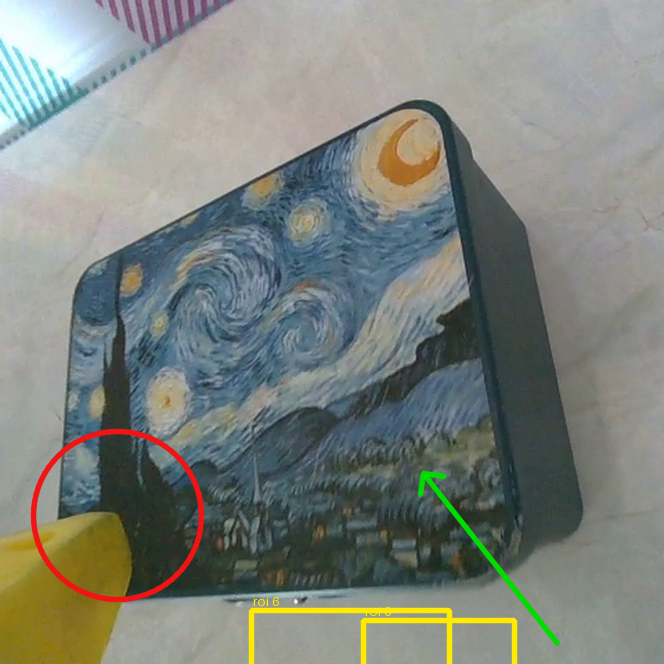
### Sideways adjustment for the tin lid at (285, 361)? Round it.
Best guess: 0.03 m to the left.

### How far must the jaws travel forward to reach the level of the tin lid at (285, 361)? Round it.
The tin lid at (285, 361): 0.07 m.

